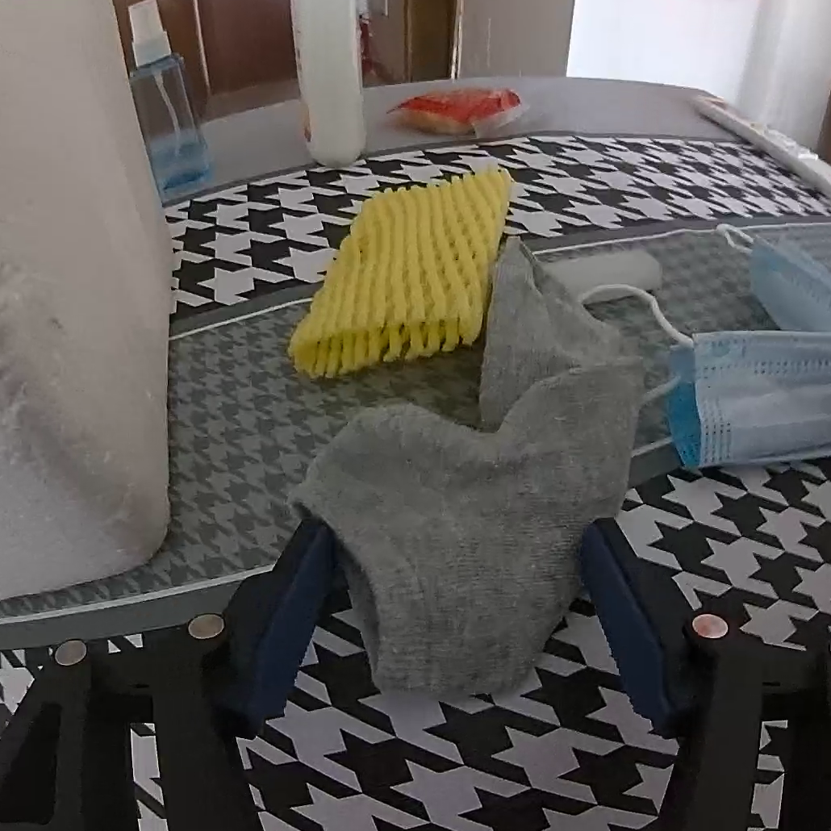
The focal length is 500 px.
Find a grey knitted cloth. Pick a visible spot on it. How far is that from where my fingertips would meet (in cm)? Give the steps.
Where the fingertips would meet: at (455, 528), depth: about 13.1 cm
Grey knitted cloth: at (459, 528), depth: about 11.2 cm
Forward = object depth - fingertip depth = 11.2 - 13.1 = -1.9 cm
Right of the fingertips: about 0.1 cm
Down from the fingertips: about -0.5 cm
Total distance = sqrt(forward^2 + right^2 + down^2) = sqrt((-1.9)^2 + 0.1^2 + (-0.5)^2) = 2.0 cm
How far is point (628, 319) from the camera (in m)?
0.183
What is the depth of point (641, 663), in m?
0.074
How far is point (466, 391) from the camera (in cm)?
15.7
